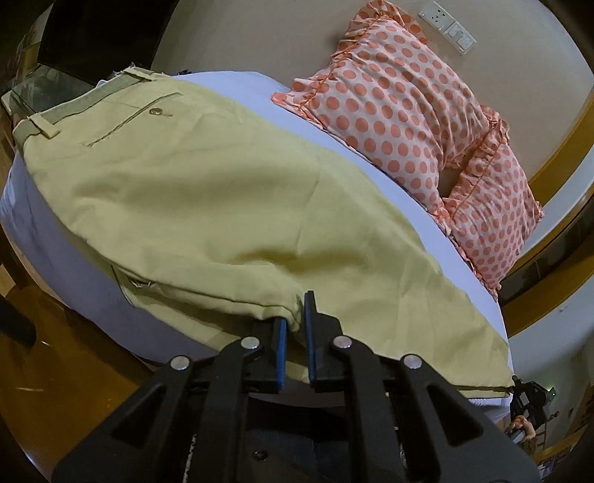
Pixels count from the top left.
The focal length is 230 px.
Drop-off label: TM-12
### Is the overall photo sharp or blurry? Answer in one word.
Sharp

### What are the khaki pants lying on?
The khaki pants are lying on a bed with a pale bluish sheet.

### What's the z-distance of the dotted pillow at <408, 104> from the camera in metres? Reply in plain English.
The dotted pillow at <408, 104> is at a depth of 0.409 metres.

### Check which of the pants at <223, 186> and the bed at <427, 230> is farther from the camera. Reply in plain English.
Between the bed at <427, 230> and the pants at <223, 186>, the one that lies farther from the camera is the bed.

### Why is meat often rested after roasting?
So it keeps its juices

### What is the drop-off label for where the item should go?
The drop-off label is TM-12.

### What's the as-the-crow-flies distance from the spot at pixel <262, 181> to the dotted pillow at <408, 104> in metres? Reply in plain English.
Measured point to point, the spot at pixel <262, 181> and the dotted pillow at <408, 104> are 0.461 metres apart.

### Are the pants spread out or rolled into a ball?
Spread out

